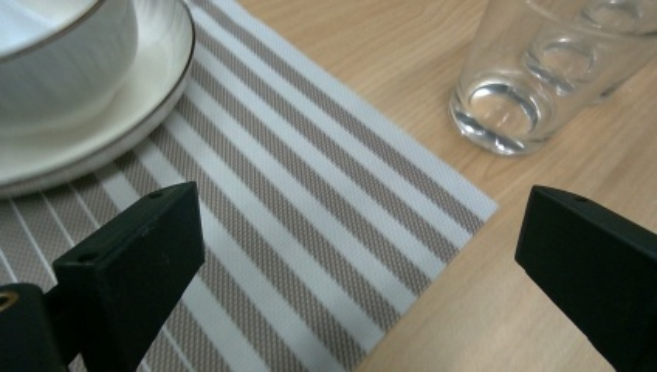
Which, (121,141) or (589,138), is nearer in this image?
(121,141)

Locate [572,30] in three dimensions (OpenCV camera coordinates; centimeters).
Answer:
(9.6, -6.2, 13.2)

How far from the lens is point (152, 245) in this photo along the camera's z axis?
6.8 cm

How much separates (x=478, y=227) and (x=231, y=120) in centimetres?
15.3

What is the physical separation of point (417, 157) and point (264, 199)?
0.298ft

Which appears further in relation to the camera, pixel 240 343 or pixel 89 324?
pixel 240 343

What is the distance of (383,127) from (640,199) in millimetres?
150

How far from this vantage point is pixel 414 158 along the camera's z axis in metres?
0.20

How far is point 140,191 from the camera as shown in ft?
0.58

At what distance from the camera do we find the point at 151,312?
67 millimetres

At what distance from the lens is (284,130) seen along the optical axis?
201 mm

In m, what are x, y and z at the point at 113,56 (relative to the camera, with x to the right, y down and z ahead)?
(-0.100, -0.061, 0.156)

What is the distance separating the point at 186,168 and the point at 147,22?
4.75 inches

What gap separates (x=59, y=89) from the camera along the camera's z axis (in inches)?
5.52

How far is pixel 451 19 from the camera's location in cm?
26.7

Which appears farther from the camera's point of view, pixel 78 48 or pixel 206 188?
pixel 206 188

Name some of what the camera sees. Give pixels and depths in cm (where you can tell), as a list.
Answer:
- glass (513, 101)
- placemat (310, 217): 17.3 cm
- plate (146, 86): 20.5 cm

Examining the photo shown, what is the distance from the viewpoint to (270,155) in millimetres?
192
